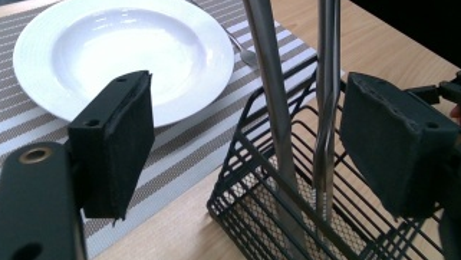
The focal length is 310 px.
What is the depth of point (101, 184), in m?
0.075
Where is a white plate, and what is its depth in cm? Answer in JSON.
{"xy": [111, 33], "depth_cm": 35.8}
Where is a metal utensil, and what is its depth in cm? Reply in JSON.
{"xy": [247, 55], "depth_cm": 38.8}
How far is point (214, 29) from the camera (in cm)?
36.0
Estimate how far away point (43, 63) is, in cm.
28.7
